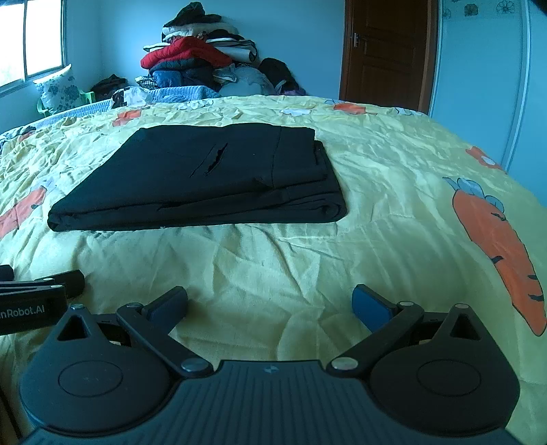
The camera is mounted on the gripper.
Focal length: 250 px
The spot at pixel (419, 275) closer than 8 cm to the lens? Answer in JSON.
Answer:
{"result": false}
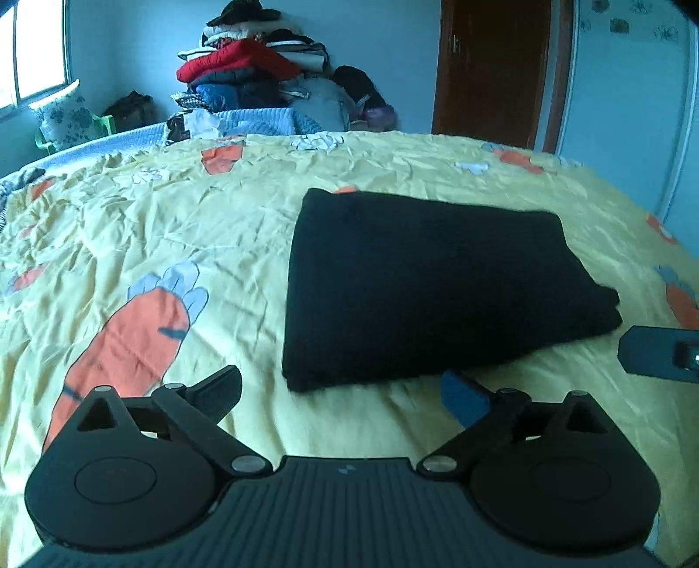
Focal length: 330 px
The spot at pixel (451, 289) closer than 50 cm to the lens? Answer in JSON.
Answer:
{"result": true}
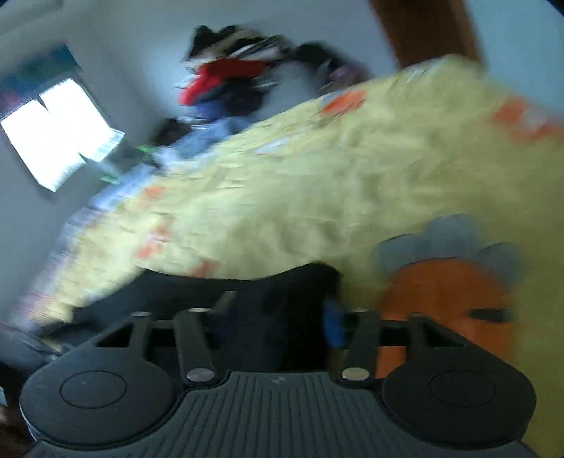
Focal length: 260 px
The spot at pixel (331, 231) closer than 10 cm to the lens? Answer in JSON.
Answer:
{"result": false}
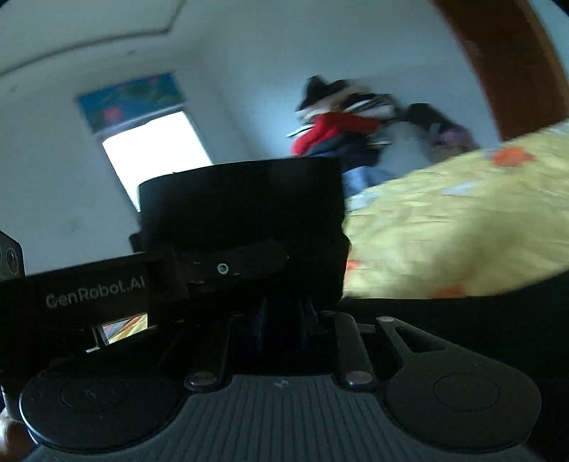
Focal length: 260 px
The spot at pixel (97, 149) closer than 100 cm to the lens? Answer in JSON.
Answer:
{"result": false}
